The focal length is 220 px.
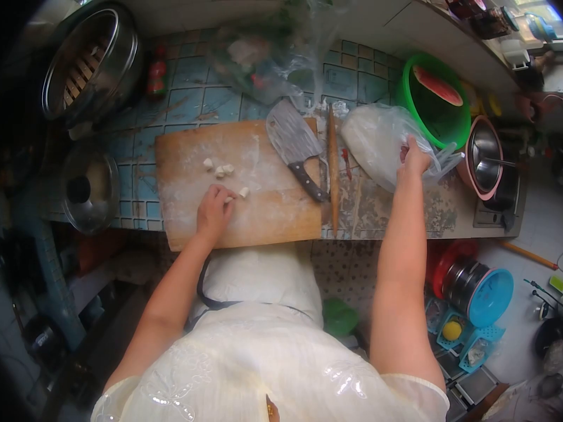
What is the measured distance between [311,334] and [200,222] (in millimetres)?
325

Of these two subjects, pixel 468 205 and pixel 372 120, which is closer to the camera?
pixel 372 120

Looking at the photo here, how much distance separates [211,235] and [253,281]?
13.2 cm

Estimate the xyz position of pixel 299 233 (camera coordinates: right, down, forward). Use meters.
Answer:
(0.044, 0.056, 0.532)

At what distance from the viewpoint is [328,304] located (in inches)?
58.54

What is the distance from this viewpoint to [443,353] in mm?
941

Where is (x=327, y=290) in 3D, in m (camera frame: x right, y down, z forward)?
(0.327, 0.581, 1.476)

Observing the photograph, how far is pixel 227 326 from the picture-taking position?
0.810 feet

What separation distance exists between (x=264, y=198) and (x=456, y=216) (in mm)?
696

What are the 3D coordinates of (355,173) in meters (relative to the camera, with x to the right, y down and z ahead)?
(0.194, -0.098, 0.539)

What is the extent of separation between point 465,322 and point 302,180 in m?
1.720

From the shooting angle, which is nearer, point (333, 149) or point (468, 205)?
point (333, 149)

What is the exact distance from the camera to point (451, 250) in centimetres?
97.7

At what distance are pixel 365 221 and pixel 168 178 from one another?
1.741ft

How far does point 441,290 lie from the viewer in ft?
3.352

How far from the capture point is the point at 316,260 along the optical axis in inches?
55.96

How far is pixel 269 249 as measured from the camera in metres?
0.598

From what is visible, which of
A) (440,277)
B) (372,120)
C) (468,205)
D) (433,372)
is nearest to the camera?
(433,372)

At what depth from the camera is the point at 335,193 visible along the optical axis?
0.525m

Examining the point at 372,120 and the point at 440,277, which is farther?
the point at 440,277

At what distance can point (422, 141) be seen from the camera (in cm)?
39.5

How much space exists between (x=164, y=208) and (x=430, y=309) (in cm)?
174.3

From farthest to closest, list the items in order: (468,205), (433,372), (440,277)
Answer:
1. (440,277)
2. (468,205)
3. (433,372)
